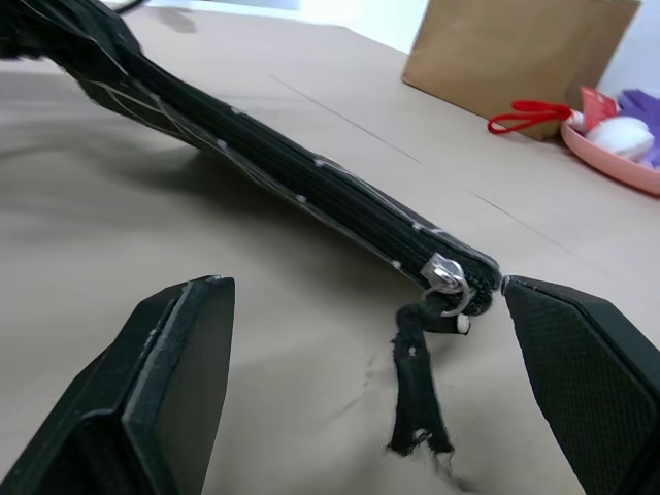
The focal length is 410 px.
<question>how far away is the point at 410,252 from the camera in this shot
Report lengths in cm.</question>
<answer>approx. 12.6 centimeters</answer>
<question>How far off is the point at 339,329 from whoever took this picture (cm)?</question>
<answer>approx. 16.6 centimeters</answer>
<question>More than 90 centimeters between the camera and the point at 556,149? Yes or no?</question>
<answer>no</answer>
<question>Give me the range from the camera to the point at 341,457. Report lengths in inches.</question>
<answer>approx. 4.8 inches</answer>
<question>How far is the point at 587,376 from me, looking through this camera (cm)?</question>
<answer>approx. 6.9 centimeters</answer>
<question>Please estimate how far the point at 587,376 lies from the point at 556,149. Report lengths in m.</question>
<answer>approx. 0.479 meters</answer>
